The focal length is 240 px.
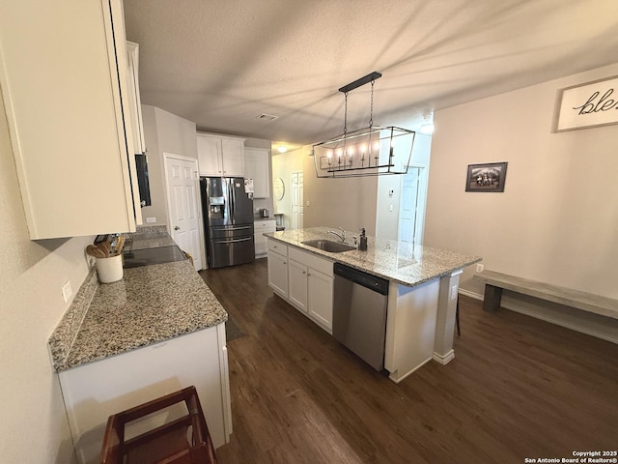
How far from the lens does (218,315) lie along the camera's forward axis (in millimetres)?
1200

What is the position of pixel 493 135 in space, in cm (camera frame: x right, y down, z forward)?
(230, -119, 301)

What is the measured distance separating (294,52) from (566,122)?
284cm

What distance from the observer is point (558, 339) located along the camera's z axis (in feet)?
8.04

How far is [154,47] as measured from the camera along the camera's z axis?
74.8 inches

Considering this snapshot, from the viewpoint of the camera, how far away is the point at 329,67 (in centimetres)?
221

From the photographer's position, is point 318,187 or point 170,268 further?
point 318,187

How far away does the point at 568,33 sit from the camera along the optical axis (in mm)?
1776

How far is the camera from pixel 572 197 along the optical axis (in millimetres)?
2531

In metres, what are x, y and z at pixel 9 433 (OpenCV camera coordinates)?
(-0.75, 0.50, 0.61)

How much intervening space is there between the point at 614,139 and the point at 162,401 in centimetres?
402

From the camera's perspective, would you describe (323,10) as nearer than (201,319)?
No

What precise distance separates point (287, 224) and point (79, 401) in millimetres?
7017

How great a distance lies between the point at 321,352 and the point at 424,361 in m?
0.91

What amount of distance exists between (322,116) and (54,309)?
3726 millimetres

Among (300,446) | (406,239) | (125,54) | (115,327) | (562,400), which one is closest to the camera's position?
(125,54)

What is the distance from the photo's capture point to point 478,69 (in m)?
2.31

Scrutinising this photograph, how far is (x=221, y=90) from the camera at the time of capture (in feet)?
8.93

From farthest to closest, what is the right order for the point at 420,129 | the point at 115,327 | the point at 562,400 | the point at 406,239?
the point at 406,239, the point at 420,129, the point at 562,400, the point at 115,327

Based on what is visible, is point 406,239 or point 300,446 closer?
point 300,446

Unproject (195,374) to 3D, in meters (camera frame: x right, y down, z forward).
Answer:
(-0.56, 0.71, 1.20)

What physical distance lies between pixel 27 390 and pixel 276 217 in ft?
23.9

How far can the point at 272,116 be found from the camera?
12.2 feet
